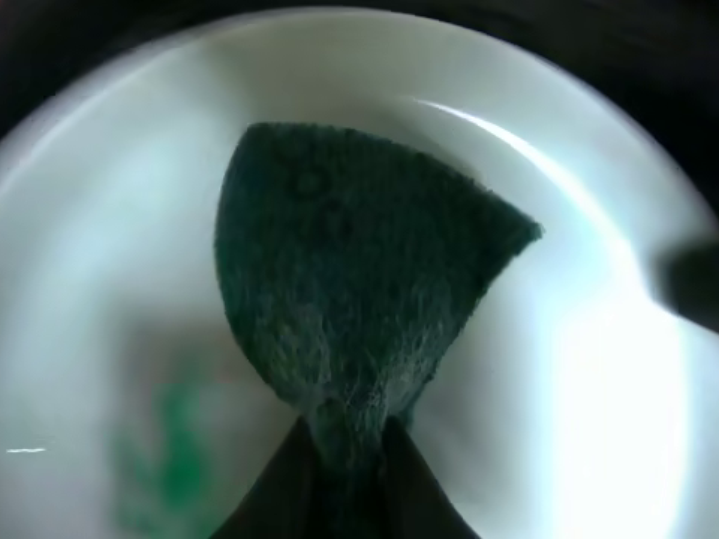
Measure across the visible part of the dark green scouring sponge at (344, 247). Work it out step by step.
True size ≈ 4.9 cm
Edge pixels: (255, 368), (417, 150)
Size in the image = √((417 - 255)² + (368 - 150)²) = 272 px
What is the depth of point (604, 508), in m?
0.123
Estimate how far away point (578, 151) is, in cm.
12.8
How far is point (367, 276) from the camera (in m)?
0.079
